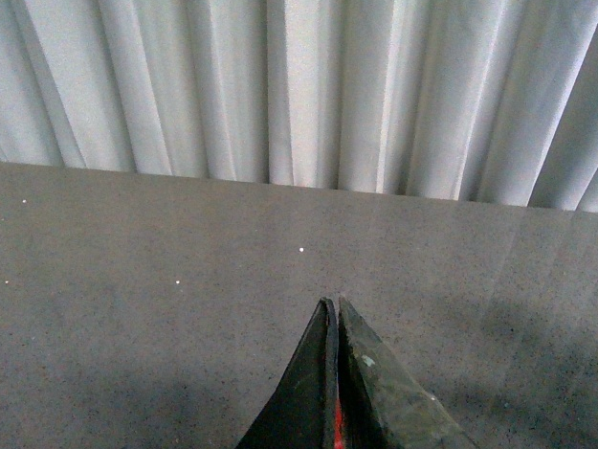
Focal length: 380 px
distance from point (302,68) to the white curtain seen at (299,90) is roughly 33mm
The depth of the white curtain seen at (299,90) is 602mm.
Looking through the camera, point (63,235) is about 578mm away.
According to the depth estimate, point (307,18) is 554mm from the camera.
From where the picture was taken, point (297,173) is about 672mm away.
